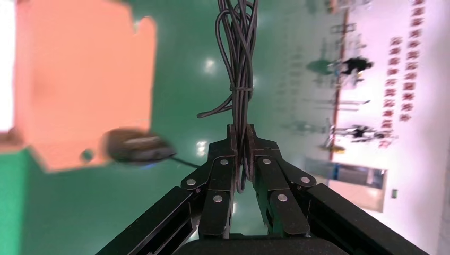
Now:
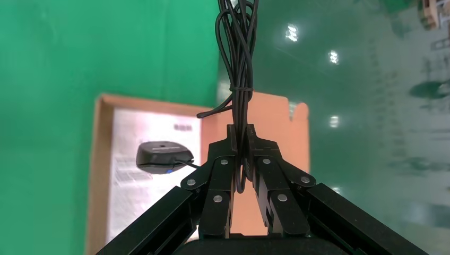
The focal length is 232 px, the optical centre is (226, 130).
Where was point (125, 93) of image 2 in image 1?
out of view
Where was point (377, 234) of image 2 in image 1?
on the gripper
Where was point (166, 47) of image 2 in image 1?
out of view
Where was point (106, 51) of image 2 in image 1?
out of view
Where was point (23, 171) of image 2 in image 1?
out of view
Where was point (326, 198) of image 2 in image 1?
on the gripper
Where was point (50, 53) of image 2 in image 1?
out of view
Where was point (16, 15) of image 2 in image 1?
out of view
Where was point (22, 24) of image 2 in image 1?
out of view
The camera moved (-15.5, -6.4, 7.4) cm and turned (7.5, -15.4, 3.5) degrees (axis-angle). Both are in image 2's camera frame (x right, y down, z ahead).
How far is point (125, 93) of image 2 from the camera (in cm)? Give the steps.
In image 1: out of view, so can't triangulate
Depth ≈ 35.3 cm
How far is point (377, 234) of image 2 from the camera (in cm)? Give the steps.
In image 1: it moves with the camera, so can't triangulate
Depth ≈ 7.3 cm
